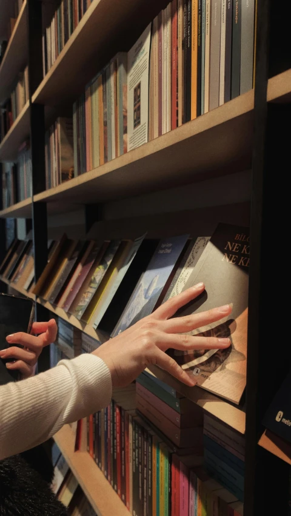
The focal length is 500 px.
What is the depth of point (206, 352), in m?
0.594
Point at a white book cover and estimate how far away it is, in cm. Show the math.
Pixel: (138, 90)
Edges: (133, 148), (150, 23)
Size in the image = sqrt((150 - 133)**2 + (148 - 23)**2) = 126 px
Physical size ~ 19.1 cm
Distance = focal length * physical size / size in the image = 500 * 19.1 / 126 = 75.8 cm
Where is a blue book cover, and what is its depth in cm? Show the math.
Pixel: (151, 282)
Edges: (115, 335), (183, 235)
Size in the image = sqrt((183 - 115)**2 + (335 - 235)**2) = 121 px
Physical size ~ 18.2 cm
Distance = focal length * physical size / size in the image = 500 * 18.2 / 121 = 75.2 cm
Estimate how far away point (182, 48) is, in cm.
64.0
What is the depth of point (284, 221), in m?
0.495
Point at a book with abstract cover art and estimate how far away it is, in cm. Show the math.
Pixel: (234, 326)
Edges: (215, 393), (226, 224)
Size in the image = sqrt((226 - 215)**2 + (393 - 224)**2) = 169 px
Physical size ~ 20.2 cm
Distance = focal length * physical size / size in the image = 500 * 20.2 / 169 = 59.8 cm
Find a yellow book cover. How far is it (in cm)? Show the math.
Pixel: (107, 282)
Edges: (86, 321), (129, 240)
Size in the image = sqrt((129 - 86)**2 + (321 - 240)**2) = 92 px
Physical size ~ 16.0 cm
Distance = focal length * physical size / size in the image = 500 * 16.0 / 92 = 87.0 cm
